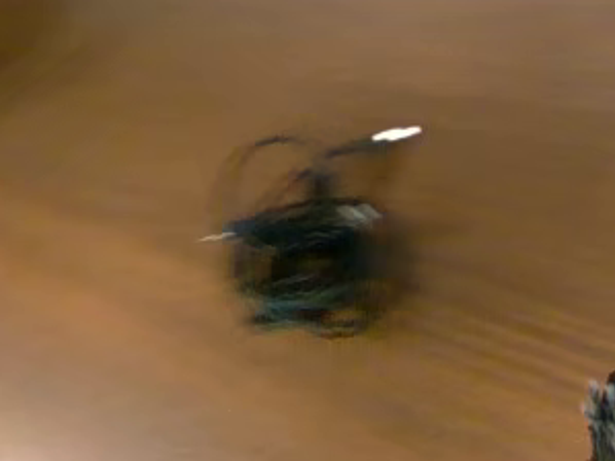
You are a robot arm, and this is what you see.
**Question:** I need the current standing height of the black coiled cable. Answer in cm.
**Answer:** 2.3

